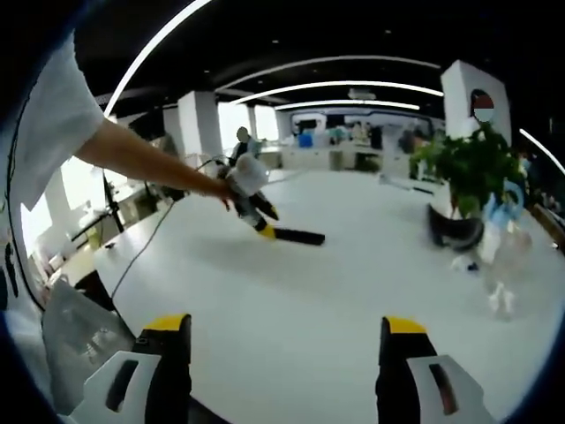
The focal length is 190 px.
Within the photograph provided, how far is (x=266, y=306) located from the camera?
27.7 centimetres

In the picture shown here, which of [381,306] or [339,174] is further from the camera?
[339,174]

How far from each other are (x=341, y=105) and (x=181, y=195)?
16.536 feet

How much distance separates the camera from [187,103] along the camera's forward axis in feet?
10.632

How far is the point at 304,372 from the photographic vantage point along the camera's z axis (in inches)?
6.88

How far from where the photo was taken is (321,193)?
729 millimetres

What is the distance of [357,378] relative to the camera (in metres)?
0.155

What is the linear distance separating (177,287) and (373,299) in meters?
0.361

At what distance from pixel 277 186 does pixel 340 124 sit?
5180 millimetres

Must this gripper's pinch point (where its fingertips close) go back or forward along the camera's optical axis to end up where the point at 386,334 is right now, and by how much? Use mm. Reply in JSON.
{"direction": "back", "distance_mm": 47}

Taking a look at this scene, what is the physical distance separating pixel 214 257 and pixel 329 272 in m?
0.257

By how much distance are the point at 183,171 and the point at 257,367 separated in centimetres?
33.1

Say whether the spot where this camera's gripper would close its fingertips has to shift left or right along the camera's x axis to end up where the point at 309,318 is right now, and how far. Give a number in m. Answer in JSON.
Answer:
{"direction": "right", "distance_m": 0.025}

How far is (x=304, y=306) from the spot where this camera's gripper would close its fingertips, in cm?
15.8

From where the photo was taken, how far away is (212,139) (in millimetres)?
3913

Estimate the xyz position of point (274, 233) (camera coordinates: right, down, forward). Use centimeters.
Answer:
(-2.2, 1.3, 45.5)

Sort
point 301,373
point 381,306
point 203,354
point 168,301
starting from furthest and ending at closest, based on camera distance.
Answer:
point 168,301
point 381,306
point 203,354
point 301,373

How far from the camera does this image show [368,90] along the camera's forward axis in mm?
3981

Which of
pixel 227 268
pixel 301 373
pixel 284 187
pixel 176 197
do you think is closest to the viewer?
pixel 301 373

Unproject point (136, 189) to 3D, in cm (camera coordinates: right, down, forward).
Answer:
(-196.3, -52.0, 187.5)

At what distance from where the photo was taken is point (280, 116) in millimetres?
5251

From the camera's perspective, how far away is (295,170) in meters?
1.162

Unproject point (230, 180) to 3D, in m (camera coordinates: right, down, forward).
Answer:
(-0.104, -0.093, 0.345)

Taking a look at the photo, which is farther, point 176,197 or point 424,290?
point 176,197

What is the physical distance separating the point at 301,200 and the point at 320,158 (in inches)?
90.10

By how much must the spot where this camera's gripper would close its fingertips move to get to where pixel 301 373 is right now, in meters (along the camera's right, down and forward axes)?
(0.009, 0.117, 0.046)

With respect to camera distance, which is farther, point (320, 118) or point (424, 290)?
point (320, 118)
